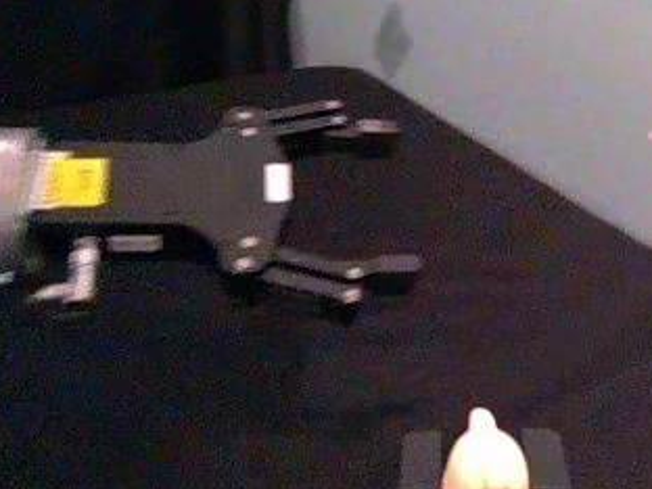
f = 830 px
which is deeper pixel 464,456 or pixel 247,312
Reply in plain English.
Between pixel 464,456 and pixel 247,312, the more distant from the lens is pixel 247,312.
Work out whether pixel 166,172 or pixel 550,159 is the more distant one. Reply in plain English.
In terms of distance to the camera, between pixel 166,172 and pixel 550,159 the larger belongs to pixel 550,159.
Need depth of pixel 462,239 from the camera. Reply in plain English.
Along the camera's viewing axis, pixel 462,239 is 55.0 cm out.
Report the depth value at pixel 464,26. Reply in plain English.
Pixel 464,26 has a depth from the camera of 66.7 cm.
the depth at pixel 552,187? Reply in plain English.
From where the picture was taken, pixel 552,187 is about 61.3 cm away.
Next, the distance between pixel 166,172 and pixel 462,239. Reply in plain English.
The distance of pixel 166,172 from pixel 462,239 is about 26.3 cm.
